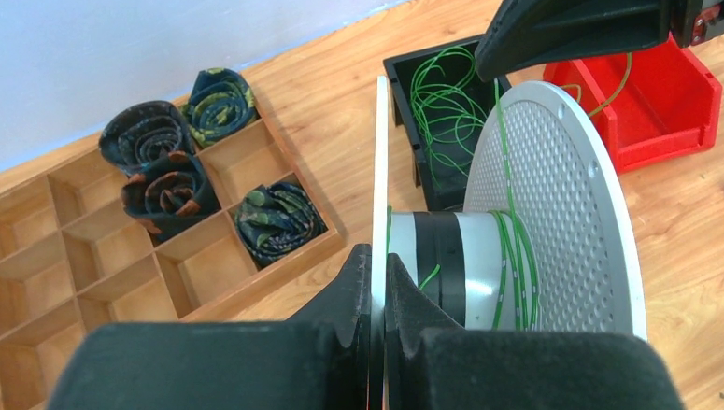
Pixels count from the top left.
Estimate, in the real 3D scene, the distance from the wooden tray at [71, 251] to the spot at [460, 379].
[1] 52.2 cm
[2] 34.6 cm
[1] 52.2 cm
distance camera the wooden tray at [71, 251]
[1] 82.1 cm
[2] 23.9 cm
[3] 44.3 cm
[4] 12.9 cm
[3] 44.3 cm
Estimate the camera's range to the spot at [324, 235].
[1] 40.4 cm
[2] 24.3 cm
[1] 40.4 cm
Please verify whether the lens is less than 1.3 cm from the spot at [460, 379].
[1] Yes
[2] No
[2] No
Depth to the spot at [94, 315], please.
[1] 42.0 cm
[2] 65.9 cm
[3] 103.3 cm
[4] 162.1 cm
[1] 42.0 cm
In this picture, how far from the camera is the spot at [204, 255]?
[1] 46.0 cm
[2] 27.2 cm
[1] 46.0 cm
